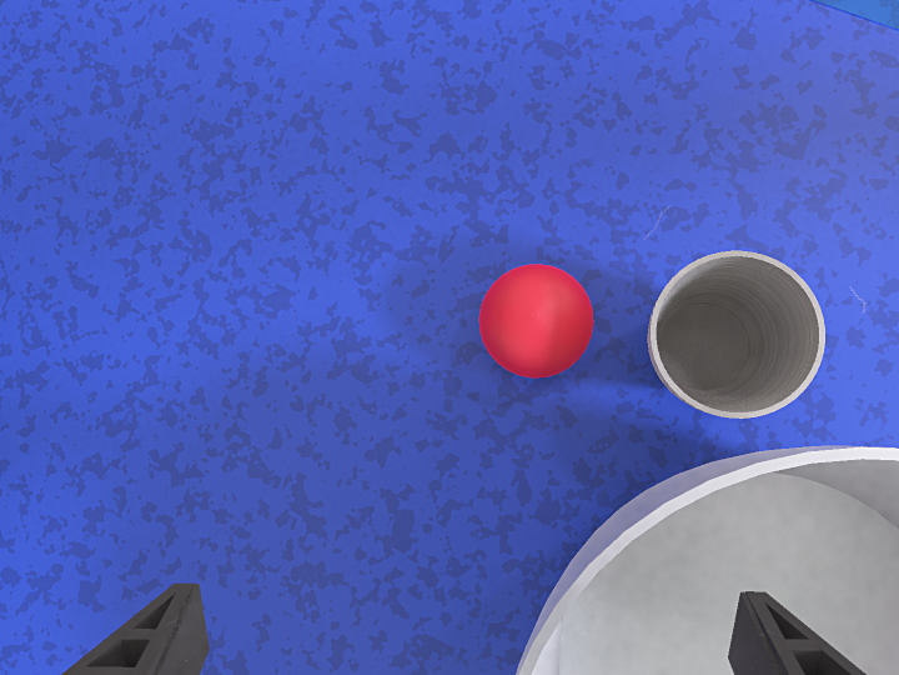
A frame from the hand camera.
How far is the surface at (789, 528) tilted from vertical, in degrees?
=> 90
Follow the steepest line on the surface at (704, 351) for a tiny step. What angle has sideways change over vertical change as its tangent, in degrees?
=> 90
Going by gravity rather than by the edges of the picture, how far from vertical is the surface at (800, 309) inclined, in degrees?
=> 4
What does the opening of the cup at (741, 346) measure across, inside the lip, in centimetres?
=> 4.9
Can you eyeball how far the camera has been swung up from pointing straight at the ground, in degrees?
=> 9
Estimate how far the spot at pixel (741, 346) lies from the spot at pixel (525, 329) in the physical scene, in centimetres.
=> 8.7
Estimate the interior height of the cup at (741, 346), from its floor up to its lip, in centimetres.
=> 5.8
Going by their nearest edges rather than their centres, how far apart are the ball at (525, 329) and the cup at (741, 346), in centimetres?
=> 2.1
